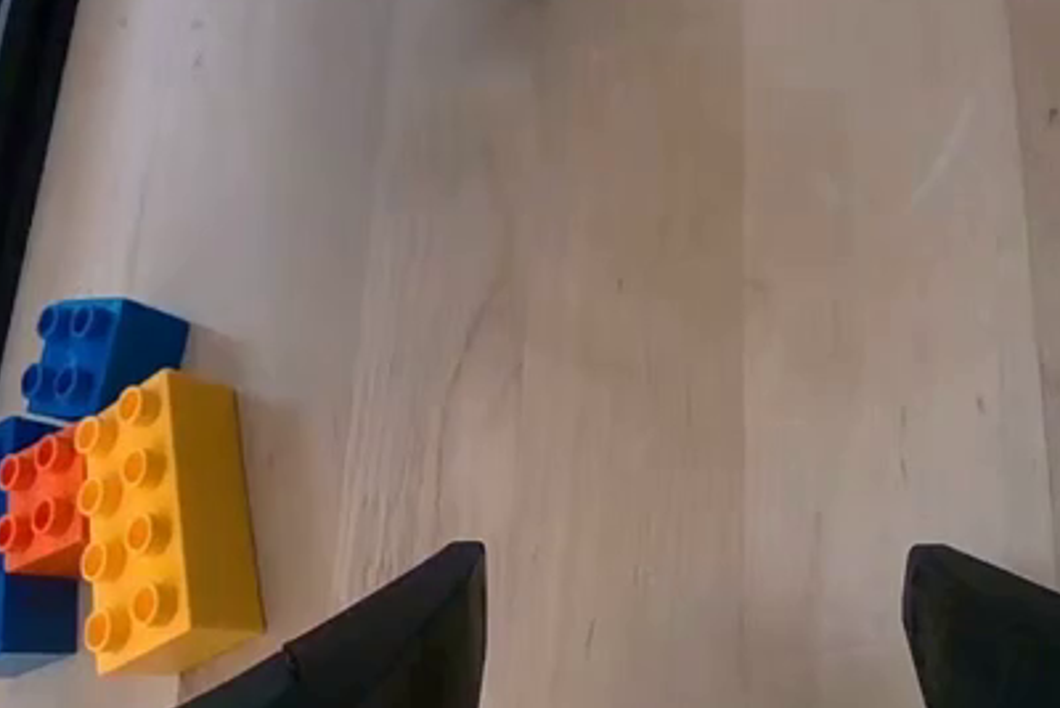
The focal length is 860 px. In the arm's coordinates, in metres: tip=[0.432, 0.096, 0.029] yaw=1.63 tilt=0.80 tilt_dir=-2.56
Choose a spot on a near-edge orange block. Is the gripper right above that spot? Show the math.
Near-edge orange block: pixel (41, 539)
Spot straight below the gripper: (780, 623)
Offset right in the image ≈ -0.179 m
Offset up in the image ≈ 0.029 m
Image right, in the arm's axes = (cos(yaw), sin(yaw)) = (cos(1.63), sin(1.63)) = (-0.059, 0.998)
Image up, in the arm's axes = (-sin(yaw), cos(yaw)) = (-0.998, -0.059)
Move = offset right · image right + offset up · image up = -0.179 · (-0.059, 0.998) + 0.029 · (-0.998, -0.059) = (-0.018, -0.180) m
Goal = tip + move = (0.432, 0.096) + (-0.018, -0.180) = (0.414, -0.084) m
Length of the move = √((-0.018)² + (-0.180)²) = 0.181 m
Lined up (within 0.02 m)? 0.181 ≥ 0.02, so no
